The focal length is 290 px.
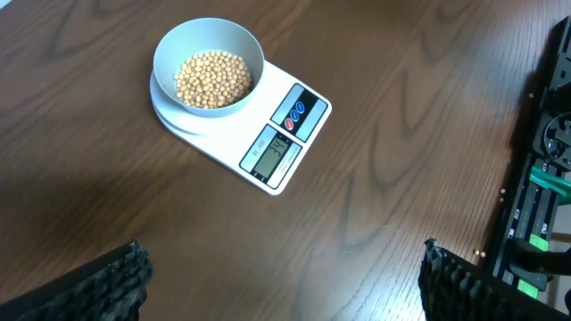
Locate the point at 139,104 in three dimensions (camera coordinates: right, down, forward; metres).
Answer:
(-0.196, -0.074, 0.381)

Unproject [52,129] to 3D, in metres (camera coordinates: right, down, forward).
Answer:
(-0.294, -0.039, 0.358)

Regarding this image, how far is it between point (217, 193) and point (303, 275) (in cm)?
14.4

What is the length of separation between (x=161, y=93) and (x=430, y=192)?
0.370 m

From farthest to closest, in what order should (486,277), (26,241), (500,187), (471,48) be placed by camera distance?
1. (471,48)
2. (500,187)
3. (26,241)
4. (486,277)

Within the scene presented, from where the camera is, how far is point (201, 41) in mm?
353

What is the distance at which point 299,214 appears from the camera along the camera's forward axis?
1.190ft

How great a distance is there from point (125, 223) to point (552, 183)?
0.557 m

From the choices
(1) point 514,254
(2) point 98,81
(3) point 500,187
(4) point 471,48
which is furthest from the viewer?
(4) point 471,48

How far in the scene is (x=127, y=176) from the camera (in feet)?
1.154

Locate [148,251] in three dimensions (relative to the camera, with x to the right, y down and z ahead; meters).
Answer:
(-0.159, 0.103, 0.329)

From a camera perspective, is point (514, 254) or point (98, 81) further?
point (98, 81)

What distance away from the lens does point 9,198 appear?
0.328 m

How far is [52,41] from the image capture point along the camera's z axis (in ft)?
1.292

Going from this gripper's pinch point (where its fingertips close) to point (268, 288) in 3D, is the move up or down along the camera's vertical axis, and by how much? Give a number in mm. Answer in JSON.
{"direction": "down", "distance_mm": 113}

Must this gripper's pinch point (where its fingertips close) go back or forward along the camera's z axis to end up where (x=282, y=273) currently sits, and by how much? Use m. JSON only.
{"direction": "forward", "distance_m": 0.244}

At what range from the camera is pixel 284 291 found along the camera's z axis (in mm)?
334

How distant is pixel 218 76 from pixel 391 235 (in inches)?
11.62

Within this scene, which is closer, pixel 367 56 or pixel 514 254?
pixel 514 254

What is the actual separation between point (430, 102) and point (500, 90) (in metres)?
0.131

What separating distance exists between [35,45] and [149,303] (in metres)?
0.375

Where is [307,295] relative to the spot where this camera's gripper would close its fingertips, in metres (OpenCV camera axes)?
(0.023, 0.123, 0.240)

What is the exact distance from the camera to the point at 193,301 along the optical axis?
0.319m

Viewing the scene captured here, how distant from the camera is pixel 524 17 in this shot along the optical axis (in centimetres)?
52.1

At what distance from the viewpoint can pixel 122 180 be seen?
349 millimetres

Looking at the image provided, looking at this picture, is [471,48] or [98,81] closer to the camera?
[98,81]

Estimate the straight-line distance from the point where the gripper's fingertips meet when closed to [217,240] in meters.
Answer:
0.267
